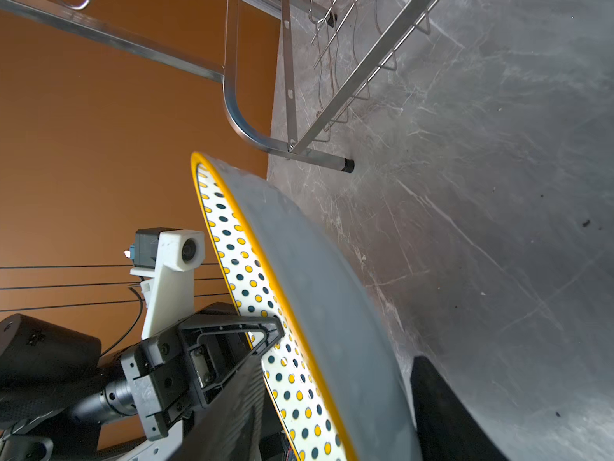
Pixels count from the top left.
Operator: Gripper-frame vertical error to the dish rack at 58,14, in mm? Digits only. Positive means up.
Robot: 128
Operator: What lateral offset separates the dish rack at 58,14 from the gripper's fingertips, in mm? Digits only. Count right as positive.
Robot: -207
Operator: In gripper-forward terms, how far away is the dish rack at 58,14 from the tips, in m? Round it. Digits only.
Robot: 0.18
